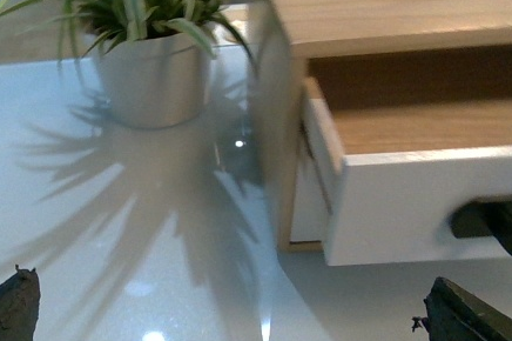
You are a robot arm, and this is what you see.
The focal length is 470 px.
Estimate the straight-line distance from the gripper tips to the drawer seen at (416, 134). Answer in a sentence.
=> The drawer seen at (416, 134) is located 29.8 centimeters from the end effector's fingertips.
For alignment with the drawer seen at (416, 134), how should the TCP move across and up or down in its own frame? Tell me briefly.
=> Go 16.1 centimeters right and 6.7 centimeters down.
